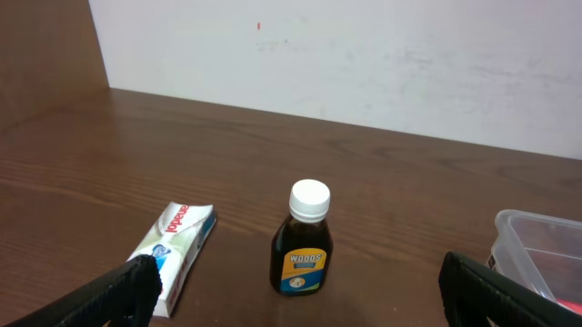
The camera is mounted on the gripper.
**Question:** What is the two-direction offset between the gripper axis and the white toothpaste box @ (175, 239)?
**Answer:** left by 11.0 cm, down by 11.0 cm

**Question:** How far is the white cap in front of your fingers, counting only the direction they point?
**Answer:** 11.9 cm

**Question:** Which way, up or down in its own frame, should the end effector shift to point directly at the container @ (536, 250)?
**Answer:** down

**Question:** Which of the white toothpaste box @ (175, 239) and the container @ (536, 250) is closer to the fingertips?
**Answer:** the white toothpaste box

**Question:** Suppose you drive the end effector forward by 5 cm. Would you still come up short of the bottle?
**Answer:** yes

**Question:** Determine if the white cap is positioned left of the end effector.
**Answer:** no

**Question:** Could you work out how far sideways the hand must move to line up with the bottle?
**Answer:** right by 0.7 cm

